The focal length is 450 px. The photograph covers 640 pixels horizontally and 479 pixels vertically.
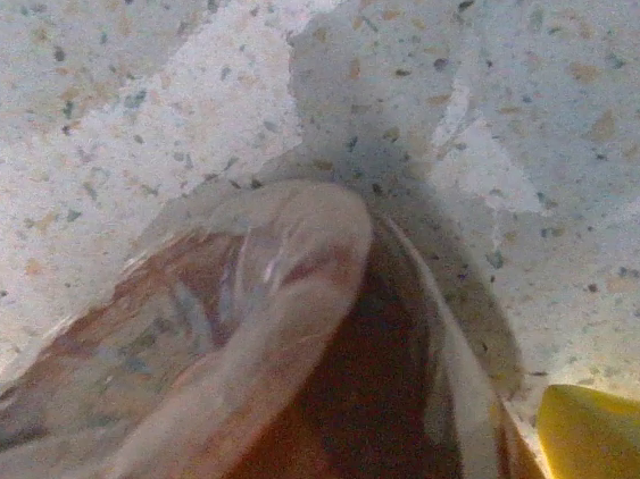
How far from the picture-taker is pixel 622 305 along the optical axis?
0.082 meters

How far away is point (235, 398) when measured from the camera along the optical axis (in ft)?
0.202

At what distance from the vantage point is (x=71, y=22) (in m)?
0.074

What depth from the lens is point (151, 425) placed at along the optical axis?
64 millimetres

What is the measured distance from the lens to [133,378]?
0.071m

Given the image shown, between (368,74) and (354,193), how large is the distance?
0.020 meters

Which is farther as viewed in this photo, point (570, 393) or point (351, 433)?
point (570, 393)

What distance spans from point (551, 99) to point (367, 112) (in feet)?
0.098

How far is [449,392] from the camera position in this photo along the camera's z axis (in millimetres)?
68

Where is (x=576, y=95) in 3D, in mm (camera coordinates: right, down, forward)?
(42, -23, 70)

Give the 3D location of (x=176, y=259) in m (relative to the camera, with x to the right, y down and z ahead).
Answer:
(-0.026, 0.004, 0.080)

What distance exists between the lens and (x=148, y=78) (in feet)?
0.249

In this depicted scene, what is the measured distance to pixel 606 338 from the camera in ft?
0.277

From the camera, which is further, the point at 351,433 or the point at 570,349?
the point at 570,349

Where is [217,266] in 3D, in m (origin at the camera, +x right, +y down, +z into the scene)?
(-0.017, 0.005, 0.077)

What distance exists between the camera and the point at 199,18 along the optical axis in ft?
0.236

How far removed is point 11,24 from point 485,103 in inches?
3.13

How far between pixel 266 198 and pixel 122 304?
3.2 centimetres

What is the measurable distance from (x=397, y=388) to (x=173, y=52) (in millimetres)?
64

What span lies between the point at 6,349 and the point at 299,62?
0.089m
